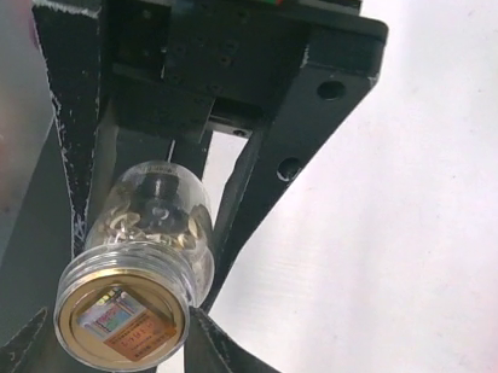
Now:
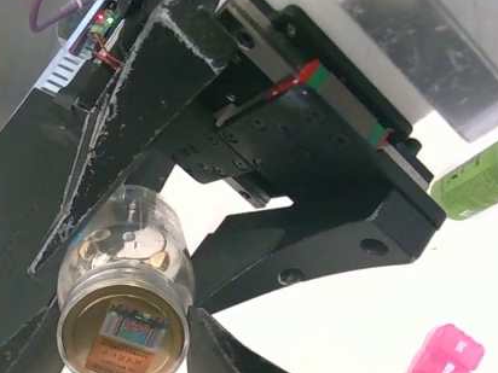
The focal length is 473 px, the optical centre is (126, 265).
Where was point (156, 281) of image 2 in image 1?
moved
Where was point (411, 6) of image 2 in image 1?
out of view
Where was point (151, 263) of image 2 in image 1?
moved
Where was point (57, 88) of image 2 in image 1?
hidden
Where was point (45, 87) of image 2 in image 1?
hidden
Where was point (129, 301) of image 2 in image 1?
moved
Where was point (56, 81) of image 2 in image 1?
hidden
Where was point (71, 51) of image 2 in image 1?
hidden
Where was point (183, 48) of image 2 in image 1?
moved
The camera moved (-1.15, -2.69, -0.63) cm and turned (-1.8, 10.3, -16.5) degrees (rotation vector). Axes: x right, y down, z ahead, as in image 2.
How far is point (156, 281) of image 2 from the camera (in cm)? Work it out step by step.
In image 1: it moved, so can't triangulate
Depth by eye: about 13.7 cm
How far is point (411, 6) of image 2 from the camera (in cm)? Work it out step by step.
In image 1: out of view, so can't triangulate
Depth by eye: about 7.1 cm
